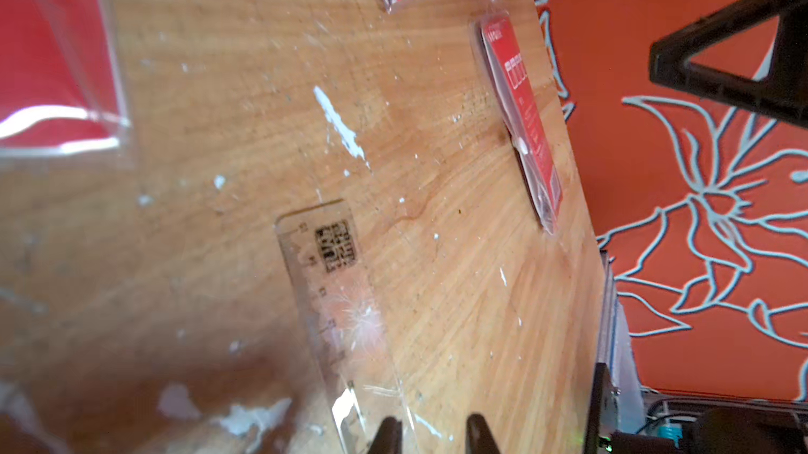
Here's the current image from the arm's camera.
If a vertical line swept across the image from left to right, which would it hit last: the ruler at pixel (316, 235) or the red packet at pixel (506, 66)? The red packet
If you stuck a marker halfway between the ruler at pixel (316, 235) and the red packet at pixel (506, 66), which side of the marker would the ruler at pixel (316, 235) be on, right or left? Left
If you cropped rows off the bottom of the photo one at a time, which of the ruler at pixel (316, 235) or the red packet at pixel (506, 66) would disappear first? The ruler
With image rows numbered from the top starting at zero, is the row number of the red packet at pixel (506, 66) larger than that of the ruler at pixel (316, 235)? No
